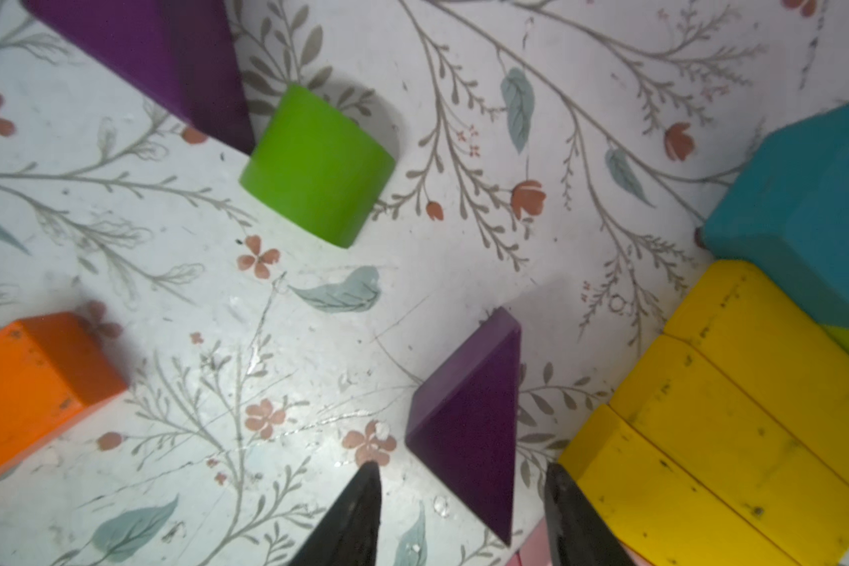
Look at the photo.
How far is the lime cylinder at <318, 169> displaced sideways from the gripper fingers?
That's 0.039 meters to the left.
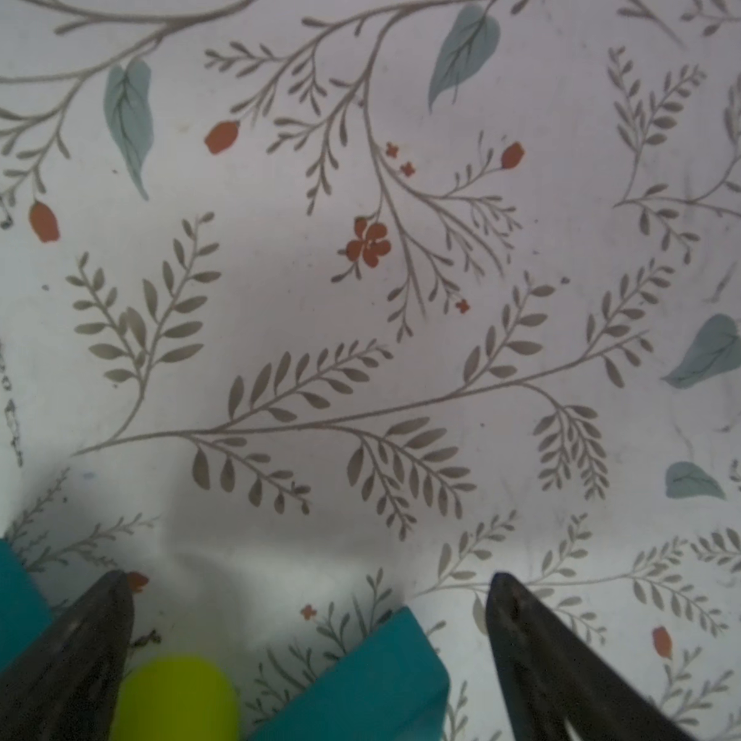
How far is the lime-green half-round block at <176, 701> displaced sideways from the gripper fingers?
That's 0.032 meters to the left.
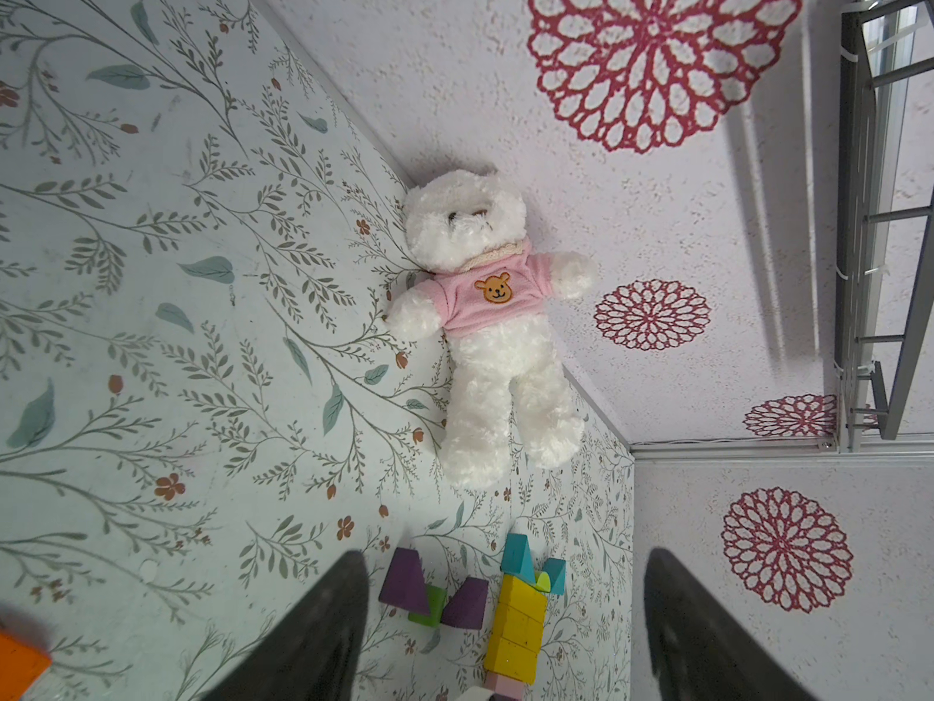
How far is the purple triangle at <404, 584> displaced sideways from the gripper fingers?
That's 0.090 meters to the left.
